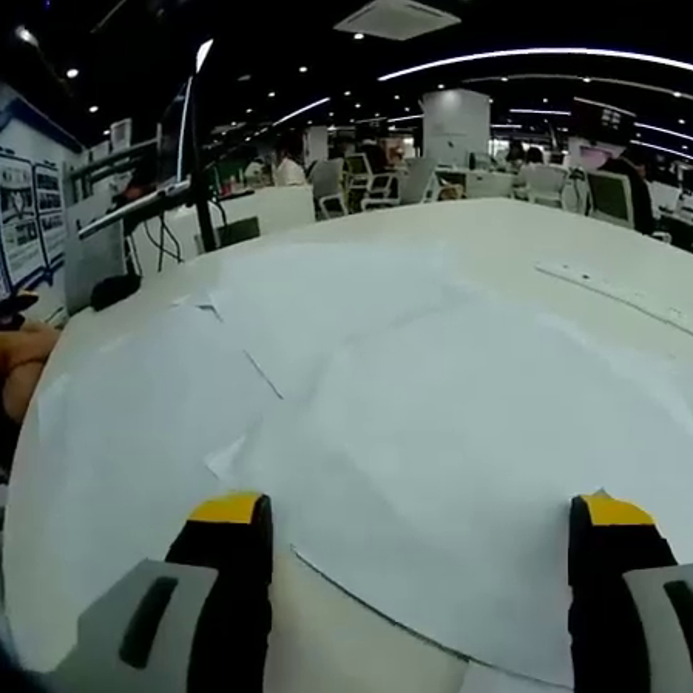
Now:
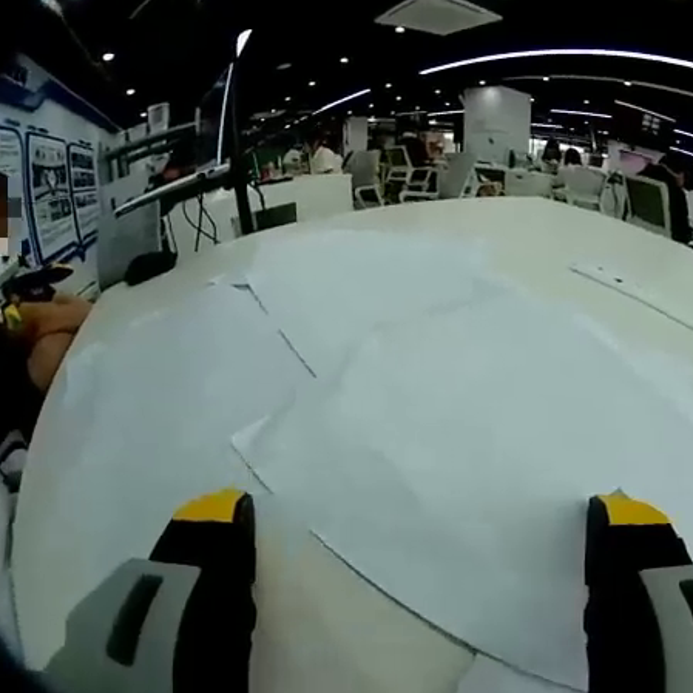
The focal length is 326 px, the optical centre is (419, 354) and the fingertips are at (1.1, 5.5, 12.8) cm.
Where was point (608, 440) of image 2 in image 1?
[585, 439]
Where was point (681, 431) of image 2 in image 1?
[659, 424]
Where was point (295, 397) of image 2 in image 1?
[262, 419]
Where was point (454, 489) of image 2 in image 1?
[431, 499]
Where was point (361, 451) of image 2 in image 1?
[337, 467]
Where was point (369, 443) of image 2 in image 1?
[344, 459]
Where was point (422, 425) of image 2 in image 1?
[395, 436]
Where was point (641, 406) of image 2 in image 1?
[616, 403]
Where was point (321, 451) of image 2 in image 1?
[297, 470]
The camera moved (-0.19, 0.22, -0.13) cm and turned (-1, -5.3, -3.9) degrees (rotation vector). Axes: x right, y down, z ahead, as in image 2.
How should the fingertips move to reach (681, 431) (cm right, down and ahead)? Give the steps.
In image 1: (659, 424)
Lens distortion: too large to triangulate
Depth by eye ≈ 13.7 cm
Right of the camera ≈ 14.9 cm
Down from the camera ≈ 4.4 cm
Offset = (right, down, depth) − fingertips = (14.9, 4.4, 13.7) − (1.1, 5.5, 12.8) = (13.8, -1.1, 0.9) cm
Between the fingers? no
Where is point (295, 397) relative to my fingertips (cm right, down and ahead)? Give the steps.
In image 1: (262, 419)
Lens distortion: too large to triangulate
Depth by eye ≈ 16.7 cm
Right of the camera ≈ -6.8 cm
Down from the camera ≈ 2.3 cm
Offset = (right, down, depth) − fingertips = (-6.8, 2.3, 16.7) − (1.1, 5.5, 12.8) = (-7.9, -3.2, 3.9) cm
Between the fingers? no
